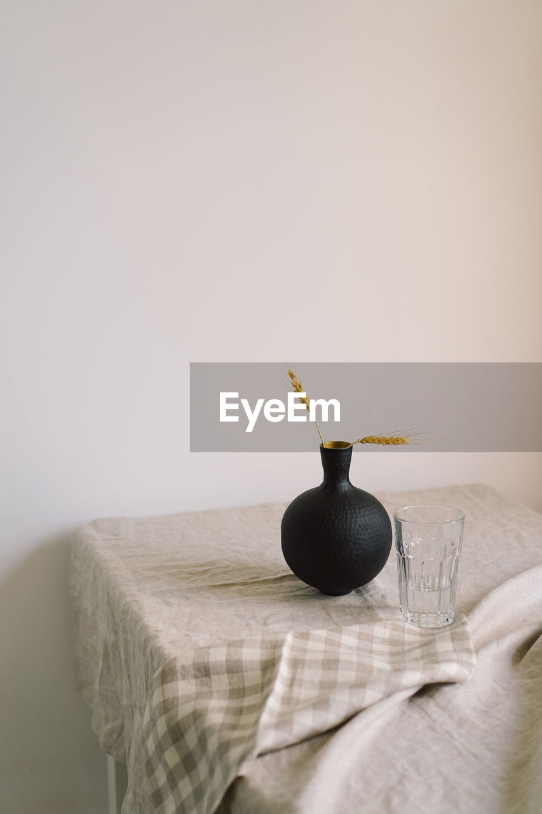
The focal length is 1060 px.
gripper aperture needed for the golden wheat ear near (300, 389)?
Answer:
0.5in
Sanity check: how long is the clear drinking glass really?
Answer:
4.9in
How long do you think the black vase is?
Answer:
6.4in
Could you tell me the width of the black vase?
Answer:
4.6in
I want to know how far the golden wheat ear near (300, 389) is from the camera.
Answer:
45.4in
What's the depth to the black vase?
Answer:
44.4in
